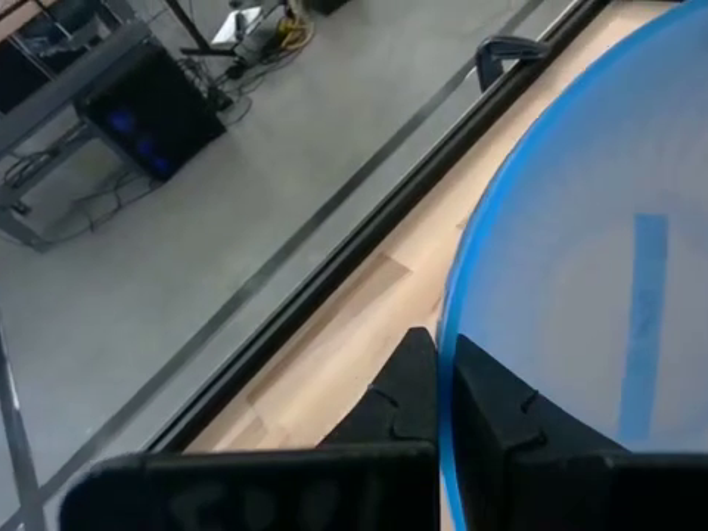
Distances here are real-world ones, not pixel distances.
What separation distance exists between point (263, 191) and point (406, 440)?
2.16 metres

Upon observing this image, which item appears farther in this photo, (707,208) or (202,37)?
(202,37)

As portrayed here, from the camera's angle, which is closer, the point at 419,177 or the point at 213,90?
the point at 419,177

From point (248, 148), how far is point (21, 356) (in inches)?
52.87

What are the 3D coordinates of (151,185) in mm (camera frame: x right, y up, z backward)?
(-1032, 412, -2562)

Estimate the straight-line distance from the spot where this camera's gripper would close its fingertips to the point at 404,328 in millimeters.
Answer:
271

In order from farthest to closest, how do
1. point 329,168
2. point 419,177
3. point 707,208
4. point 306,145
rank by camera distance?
point 306,145 → point 329,168 → point 419,177 → point 707,208

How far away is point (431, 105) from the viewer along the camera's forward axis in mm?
2012

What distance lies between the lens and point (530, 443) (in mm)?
58

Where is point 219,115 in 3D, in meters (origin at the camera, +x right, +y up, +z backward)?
(-0.732, 0.821, -2.707)

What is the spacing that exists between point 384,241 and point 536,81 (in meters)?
0.23

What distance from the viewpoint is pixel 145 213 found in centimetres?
244.3

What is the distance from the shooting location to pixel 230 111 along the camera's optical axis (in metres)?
2.72

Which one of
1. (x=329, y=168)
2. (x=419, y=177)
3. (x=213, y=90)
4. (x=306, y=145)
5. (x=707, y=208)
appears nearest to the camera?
(x=707, y=208)

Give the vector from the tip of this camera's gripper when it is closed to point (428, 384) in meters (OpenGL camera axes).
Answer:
(-0.009, 0.001, 0.031)

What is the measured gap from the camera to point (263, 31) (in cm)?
284.4

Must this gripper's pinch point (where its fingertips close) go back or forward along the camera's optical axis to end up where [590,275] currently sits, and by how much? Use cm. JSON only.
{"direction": "forward", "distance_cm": 2.7}

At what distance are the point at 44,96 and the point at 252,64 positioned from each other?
1.06 metres

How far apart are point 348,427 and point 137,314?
212.9cm

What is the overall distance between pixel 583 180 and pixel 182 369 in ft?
5.82

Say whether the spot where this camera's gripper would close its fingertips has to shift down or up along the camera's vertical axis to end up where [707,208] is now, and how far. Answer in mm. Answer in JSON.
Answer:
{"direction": "up", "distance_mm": 37}

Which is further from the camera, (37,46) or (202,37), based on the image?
(202,37)

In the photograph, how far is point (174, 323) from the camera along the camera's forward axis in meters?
1.88

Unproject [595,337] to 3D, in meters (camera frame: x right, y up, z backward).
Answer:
(0.075, -0.022, -0.141)

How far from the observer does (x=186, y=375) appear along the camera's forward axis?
170.0cm

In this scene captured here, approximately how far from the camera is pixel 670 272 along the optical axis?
14.0cm

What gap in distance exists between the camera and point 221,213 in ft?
7.16
